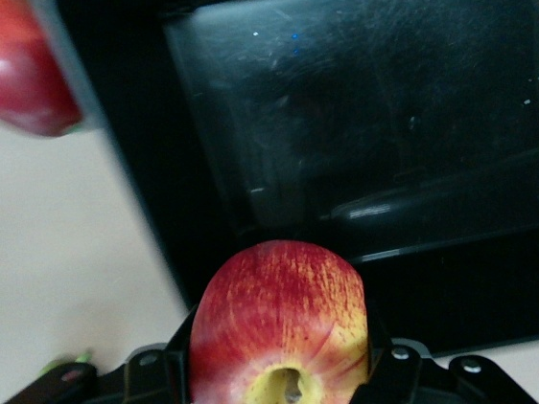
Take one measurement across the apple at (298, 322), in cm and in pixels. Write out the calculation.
Physical size ≈ 6.0 cm
Edges: (194, 322), (365, 322)
Apparent size = 365 - 194 = 171 px
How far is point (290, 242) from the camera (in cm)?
15.3
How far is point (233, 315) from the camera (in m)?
0.122
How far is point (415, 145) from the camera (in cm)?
27.3
